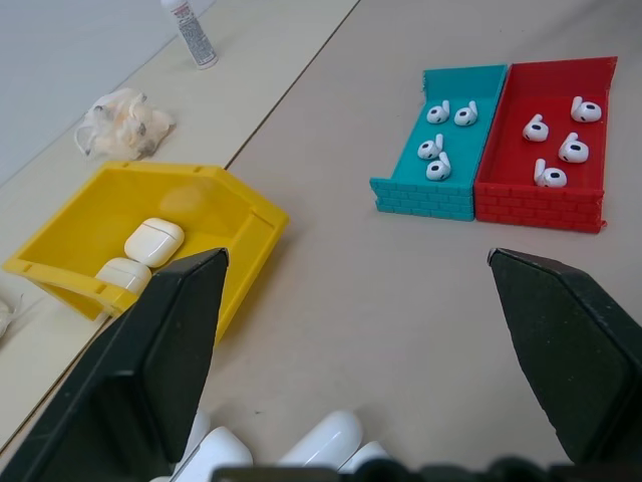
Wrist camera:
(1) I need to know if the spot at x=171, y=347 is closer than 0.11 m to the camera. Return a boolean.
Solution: True
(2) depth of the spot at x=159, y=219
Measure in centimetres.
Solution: 34.7 cm.
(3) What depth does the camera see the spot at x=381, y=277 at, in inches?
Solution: 10.3 in.
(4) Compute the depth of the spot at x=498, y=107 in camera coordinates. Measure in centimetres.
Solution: 29.0 cm.
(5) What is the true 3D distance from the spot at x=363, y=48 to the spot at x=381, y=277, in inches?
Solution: 13.5 in.
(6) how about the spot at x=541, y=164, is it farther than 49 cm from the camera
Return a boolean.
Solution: False
